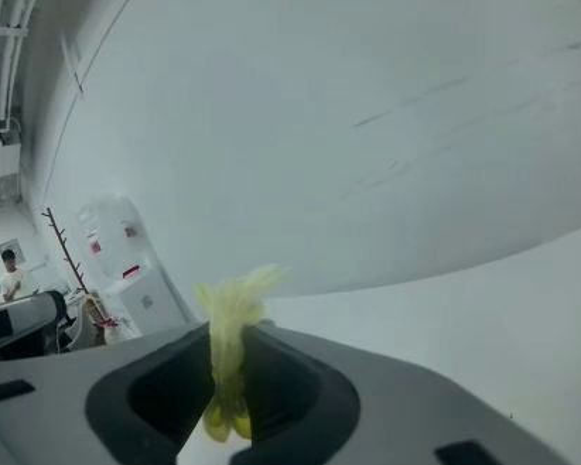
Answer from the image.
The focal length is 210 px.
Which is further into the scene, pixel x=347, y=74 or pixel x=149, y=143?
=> pixel x=149, y=143
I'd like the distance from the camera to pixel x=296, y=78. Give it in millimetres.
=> 523 millimetres
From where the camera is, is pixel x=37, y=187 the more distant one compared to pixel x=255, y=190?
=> yes
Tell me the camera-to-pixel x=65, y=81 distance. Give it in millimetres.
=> 760 millimetres
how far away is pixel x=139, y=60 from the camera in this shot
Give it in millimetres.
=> 604 millimetres
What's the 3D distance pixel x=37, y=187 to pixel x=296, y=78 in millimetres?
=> 3778 millimetres
